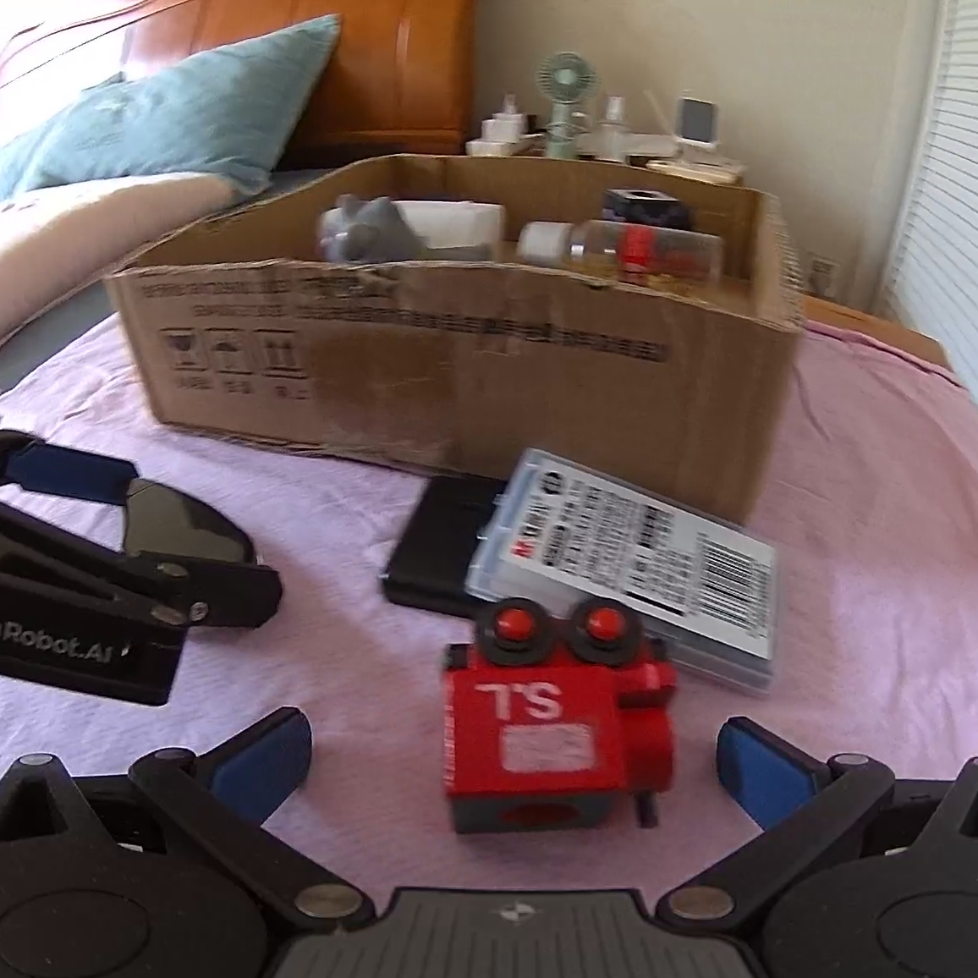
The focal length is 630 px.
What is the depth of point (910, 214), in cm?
87.1
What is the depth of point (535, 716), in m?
0.126
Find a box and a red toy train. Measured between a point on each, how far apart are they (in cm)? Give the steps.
Box: pixel (431, 365), depth ≈ 18.4 cm
Red toy train: pixel (558, 711), depth ≈ 12.6 cm
Offset in the image plane ≈ 9.8 cm
Depth offset = 18.4 − 12.6 = 5.8 cm
Straight-line distance = √(offset in the image plane² + depth offset²) = √(9.8² + 5.8²) = 11.4 cm
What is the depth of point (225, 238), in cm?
24.3
